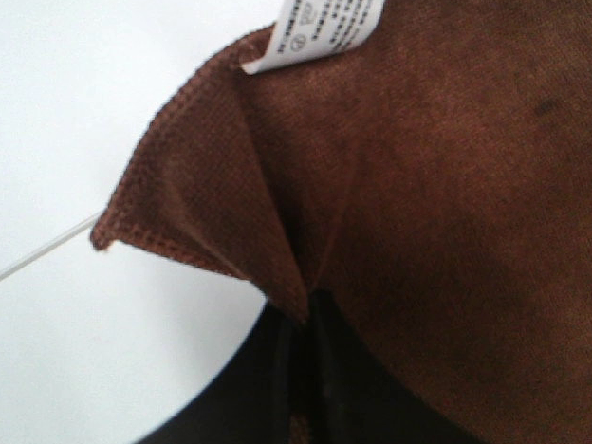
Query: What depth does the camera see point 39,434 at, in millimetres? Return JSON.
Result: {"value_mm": 240}
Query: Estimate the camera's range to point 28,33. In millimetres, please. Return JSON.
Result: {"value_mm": 324}
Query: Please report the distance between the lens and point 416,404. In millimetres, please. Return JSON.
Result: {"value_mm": 72}
